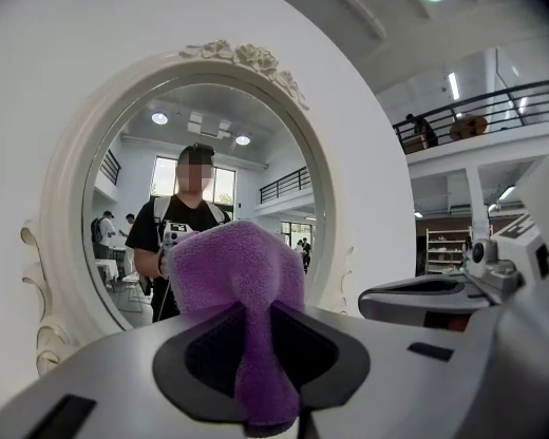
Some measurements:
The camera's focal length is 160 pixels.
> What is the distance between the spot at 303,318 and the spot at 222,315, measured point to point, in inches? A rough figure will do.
2
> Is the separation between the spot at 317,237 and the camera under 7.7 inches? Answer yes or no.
No
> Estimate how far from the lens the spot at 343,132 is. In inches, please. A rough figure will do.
17
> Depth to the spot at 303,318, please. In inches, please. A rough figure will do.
3
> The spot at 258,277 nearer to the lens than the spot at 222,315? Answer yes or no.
No
